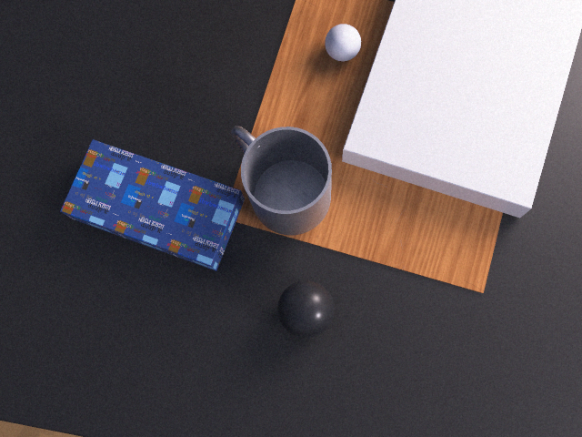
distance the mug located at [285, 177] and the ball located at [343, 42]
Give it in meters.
It comes to 0.158 meters.
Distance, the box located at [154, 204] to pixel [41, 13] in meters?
Straight line: 0.290 meters.
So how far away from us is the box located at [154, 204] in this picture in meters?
The box located at [154, 204] sits about 0.692 meters away.
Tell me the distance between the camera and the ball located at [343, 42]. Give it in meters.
It's about 0.721 meters away.
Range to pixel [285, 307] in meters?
0.649 meters from the camera.
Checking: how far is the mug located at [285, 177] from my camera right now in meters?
Close to 0.725 meters.
